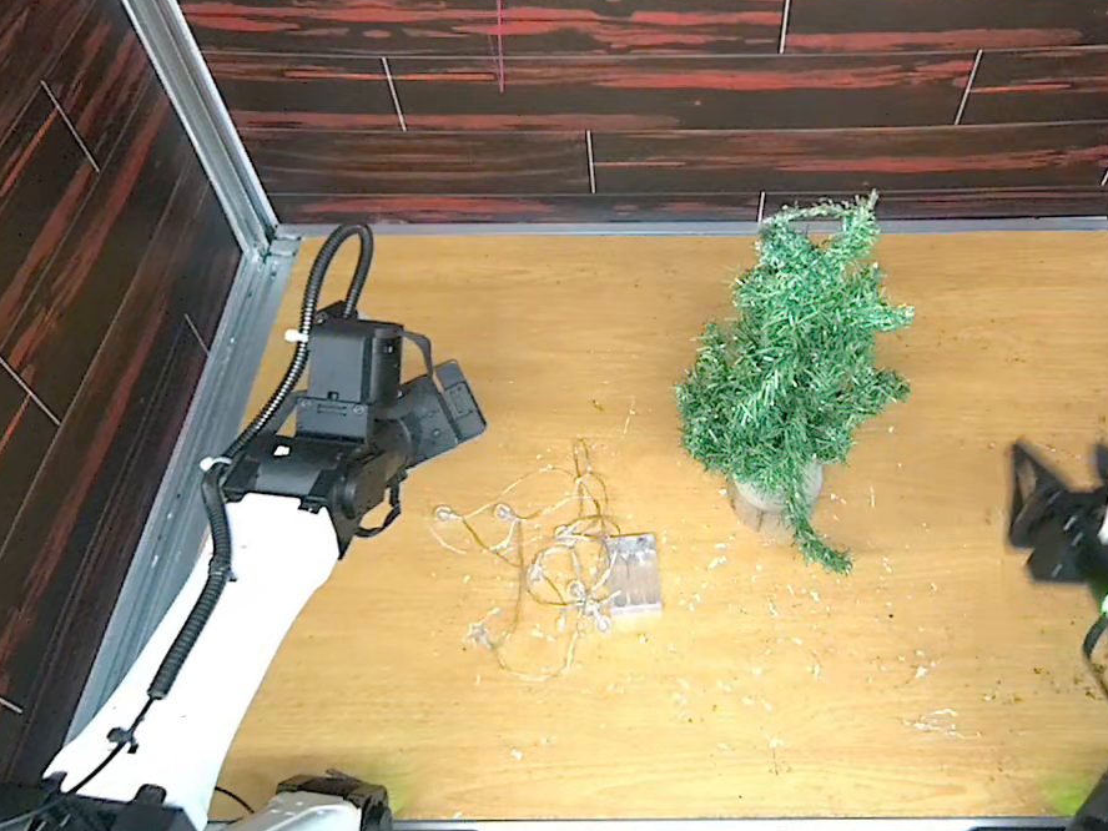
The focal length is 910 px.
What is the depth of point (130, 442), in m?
0.979
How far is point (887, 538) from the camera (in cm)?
94.8
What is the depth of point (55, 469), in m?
0.850
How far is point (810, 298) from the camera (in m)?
0.690
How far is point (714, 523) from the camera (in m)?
0.959
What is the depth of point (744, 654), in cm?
87.3
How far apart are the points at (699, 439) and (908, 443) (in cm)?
33.8
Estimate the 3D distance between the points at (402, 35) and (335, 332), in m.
0.514
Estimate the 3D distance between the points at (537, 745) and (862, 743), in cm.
29.3
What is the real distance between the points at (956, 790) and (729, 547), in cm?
29.4
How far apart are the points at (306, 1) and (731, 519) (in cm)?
71.8
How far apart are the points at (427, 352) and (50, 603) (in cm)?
46.7
